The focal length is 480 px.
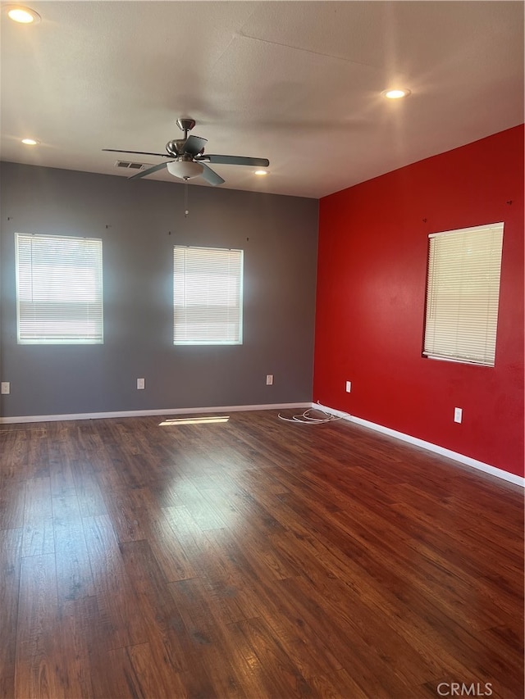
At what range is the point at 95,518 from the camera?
286 centimetres

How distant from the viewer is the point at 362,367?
5.28 metres

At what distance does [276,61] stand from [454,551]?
9.32 ft

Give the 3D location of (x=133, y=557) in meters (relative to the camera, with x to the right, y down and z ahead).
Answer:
(-0.65, 1.05, 2.42)

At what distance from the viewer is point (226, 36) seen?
2402 millimetres

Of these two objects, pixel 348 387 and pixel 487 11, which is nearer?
pixel 487 11

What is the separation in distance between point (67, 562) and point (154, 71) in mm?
2718

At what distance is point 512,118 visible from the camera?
3.33m

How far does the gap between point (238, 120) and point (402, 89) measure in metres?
1.19

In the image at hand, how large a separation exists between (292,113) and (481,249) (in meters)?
1.83

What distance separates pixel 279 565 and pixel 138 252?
12.8 feet

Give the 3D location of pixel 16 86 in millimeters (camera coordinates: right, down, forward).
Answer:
(-1549, -1661, 3018)

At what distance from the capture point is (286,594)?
2.15 metres

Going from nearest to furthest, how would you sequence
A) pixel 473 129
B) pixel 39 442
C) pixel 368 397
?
pixel 473 129 < pixel 39 442 < pixel 368 397

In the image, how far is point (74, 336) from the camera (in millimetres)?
5145

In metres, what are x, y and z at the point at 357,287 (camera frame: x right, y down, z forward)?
(1.06, -0.70, 5.35)

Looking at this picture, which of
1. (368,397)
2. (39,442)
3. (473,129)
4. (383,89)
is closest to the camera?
(383,89)

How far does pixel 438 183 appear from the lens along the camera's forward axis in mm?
4219

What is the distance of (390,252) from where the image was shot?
484cm

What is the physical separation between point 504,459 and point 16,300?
186 inches

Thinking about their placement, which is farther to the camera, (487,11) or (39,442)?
(39,442)

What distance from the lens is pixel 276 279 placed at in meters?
5.93

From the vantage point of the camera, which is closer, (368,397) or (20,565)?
(20,565)
